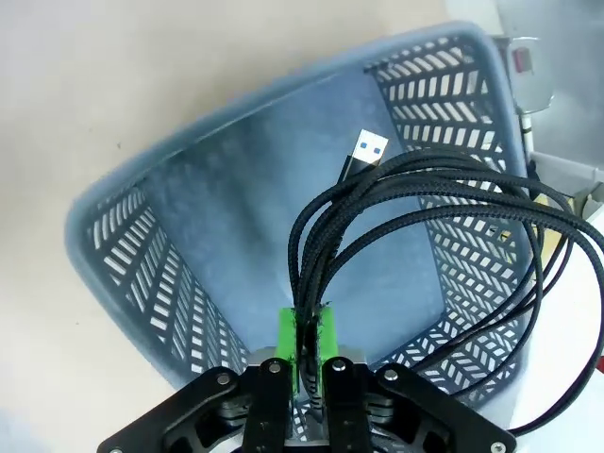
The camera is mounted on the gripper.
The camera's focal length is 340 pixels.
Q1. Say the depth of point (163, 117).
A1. Approx. 21.6 centimeters.

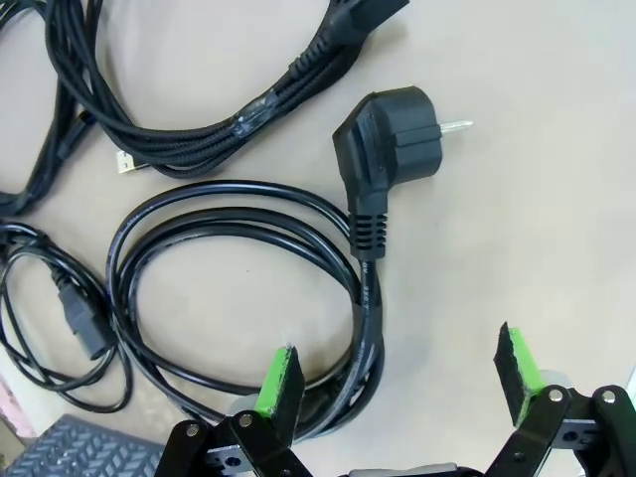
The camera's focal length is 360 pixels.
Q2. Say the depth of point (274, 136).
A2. Approx. 16.4 centimeters.

